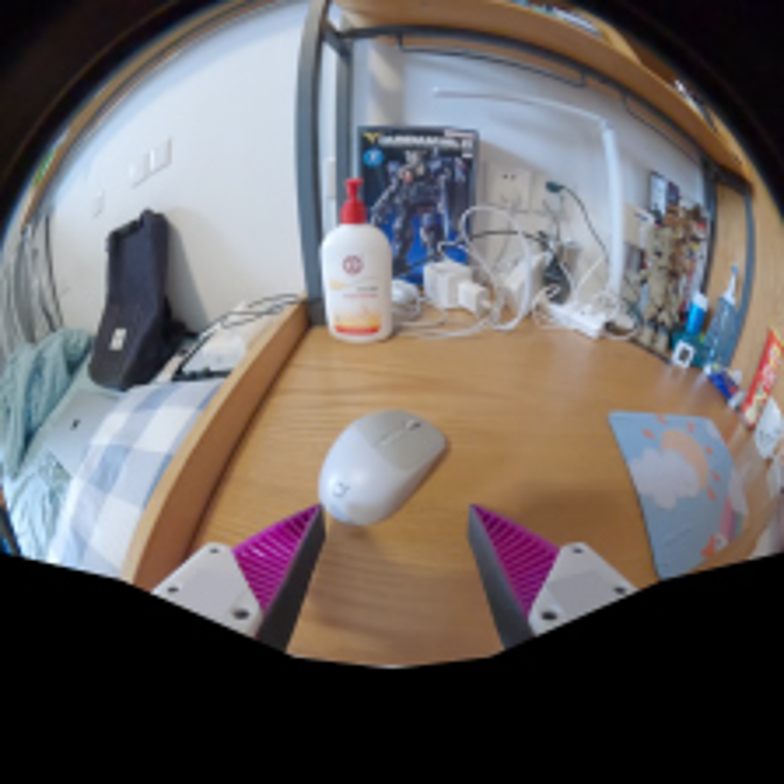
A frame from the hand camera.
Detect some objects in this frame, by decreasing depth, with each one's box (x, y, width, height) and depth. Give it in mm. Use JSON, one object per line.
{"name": "white cable", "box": [406, 206, 126, 134], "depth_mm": 469}
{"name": "white power adapter", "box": [424, 259, 48, 49], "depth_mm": 441}
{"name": "white power adapter", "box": [458, 280, 32, 35], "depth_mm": 429}
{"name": "white power adapter", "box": [500, 252, 46, 63], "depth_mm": 408}
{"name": "white power strip", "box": [546, 301, 60, 39], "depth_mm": 404}
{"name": "black model kit box", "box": [357, 126, 123, 158], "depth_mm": 402}
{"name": "white pump bottle", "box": [322, 178, 70, 165], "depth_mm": 313}
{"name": "white computer mouse", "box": [318, 410, 130, 115], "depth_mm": 210}

